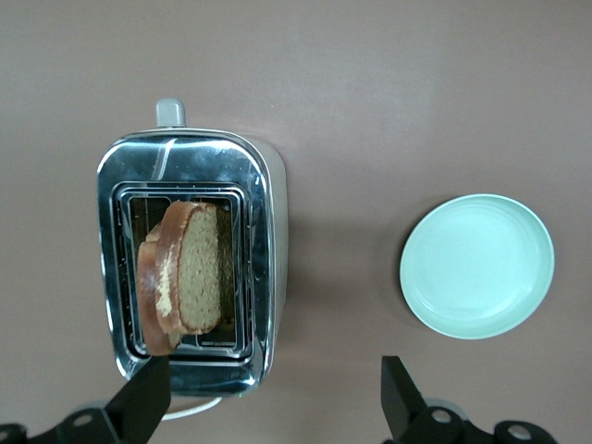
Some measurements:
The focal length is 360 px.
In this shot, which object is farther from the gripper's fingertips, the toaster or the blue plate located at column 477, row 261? the blue plate
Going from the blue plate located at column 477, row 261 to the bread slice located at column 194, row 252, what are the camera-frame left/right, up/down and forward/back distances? 323 millimetres to the left; 28 millimetres up; 208 millimetres back
